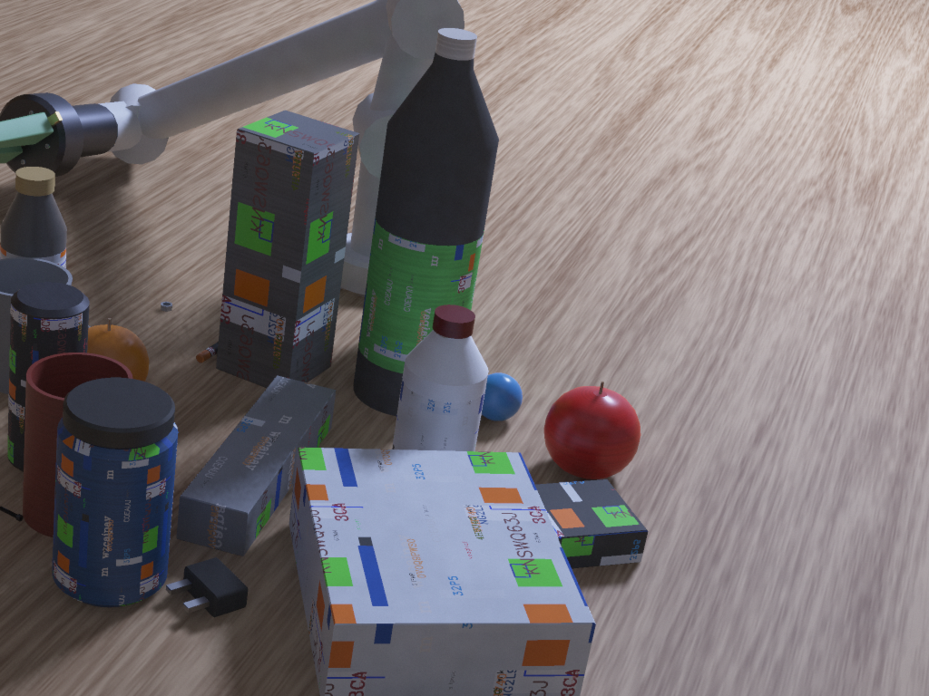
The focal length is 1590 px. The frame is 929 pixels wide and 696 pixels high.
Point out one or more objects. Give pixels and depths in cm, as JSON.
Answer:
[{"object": "plug", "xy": [211, 588], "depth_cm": 102.6}, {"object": "ball", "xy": [501, 397], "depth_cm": 129.5}]

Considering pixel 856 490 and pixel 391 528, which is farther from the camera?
pixel 856 490

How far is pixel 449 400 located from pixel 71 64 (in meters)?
1.034

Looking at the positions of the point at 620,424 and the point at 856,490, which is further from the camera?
the point at 856,490

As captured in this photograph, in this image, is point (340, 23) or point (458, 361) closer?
point (458, 361)

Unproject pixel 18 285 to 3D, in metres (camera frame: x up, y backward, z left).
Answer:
(0.049, -1.258, 0.353)

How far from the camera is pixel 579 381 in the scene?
1.407m

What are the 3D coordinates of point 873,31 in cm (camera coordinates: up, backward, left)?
(55.7, -279.2, -71.8)

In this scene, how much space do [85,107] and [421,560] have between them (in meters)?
0.774

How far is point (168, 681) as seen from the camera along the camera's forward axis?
3.165ft

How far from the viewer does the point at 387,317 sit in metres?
1.269

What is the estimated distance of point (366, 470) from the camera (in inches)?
43.01

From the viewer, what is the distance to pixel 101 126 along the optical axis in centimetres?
158.5

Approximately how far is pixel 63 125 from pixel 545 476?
601 mm

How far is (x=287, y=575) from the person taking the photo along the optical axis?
3.548 feet

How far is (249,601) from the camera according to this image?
1.049 metres

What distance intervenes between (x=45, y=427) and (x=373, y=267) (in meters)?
0.324

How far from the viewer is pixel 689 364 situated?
1470 millimetres
